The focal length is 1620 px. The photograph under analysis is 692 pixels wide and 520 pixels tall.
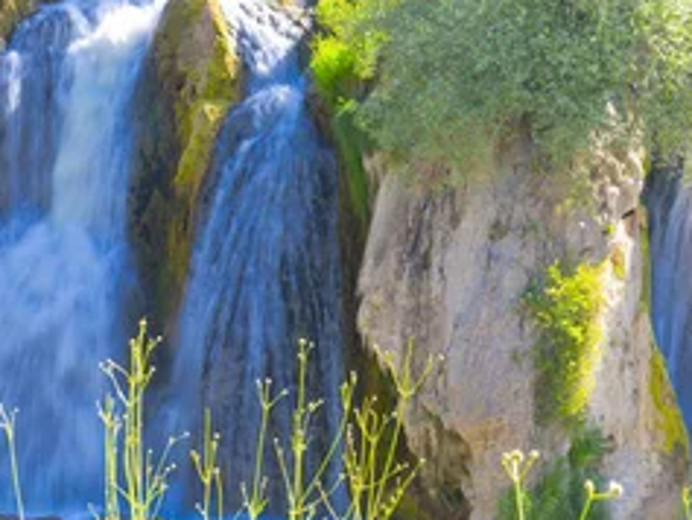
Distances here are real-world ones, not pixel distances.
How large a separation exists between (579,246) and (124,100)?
7.22 metres

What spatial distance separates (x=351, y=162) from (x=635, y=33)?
3.83 meters

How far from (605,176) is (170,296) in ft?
19.1

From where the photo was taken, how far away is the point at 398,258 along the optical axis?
53.7 feet

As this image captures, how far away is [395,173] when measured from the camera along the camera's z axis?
1666 centimetres

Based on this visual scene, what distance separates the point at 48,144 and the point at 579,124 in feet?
26.4

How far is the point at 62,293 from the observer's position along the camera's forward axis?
19.9 metres

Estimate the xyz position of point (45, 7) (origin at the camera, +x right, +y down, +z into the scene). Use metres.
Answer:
(-4.08, -3.44, 22.15)

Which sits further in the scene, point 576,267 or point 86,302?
point 86,302

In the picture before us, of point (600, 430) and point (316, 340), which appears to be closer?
point (600, 430)

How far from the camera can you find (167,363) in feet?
61.9

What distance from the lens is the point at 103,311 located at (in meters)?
19.7

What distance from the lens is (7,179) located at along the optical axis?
827 inches

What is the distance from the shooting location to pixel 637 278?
53.1 ft

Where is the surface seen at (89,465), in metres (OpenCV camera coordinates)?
(-2.97, 2.38, 18.91)

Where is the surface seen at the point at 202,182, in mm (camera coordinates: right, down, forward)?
(-1656, -898, 18858)

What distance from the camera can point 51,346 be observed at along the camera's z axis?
64.5ft

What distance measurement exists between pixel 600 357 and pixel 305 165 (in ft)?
15.4

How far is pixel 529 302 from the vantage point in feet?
50.6

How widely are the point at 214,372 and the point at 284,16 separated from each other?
479 cm

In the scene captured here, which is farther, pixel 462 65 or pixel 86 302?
pixel 86 302
